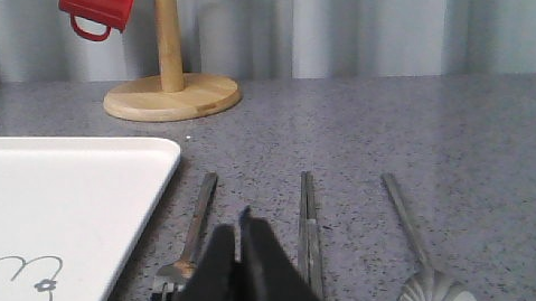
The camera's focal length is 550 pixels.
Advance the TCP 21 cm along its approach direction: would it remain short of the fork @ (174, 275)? No
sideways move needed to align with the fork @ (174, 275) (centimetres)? Left 3.2 cm
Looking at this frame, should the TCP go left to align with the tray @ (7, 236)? Yes
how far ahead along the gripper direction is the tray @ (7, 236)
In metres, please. Approx. 0.198 m
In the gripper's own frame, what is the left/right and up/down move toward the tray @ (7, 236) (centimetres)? Left 14.4 cm, down 12.3 cm
